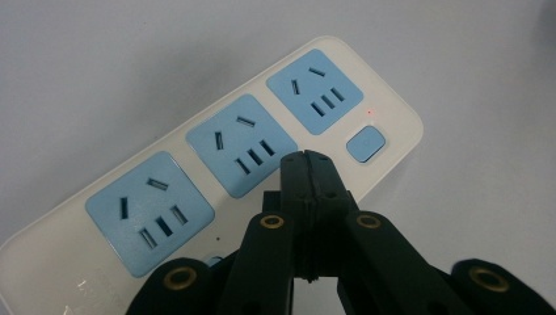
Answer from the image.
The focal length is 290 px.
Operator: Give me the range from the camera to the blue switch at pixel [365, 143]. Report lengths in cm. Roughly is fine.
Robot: approx. 12 centimetres
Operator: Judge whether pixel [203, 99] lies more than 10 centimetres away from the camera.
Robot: yep
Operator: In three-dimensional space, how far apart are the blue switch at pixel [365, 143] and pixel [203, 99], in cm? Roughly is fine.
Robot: approx. 9 centimetres
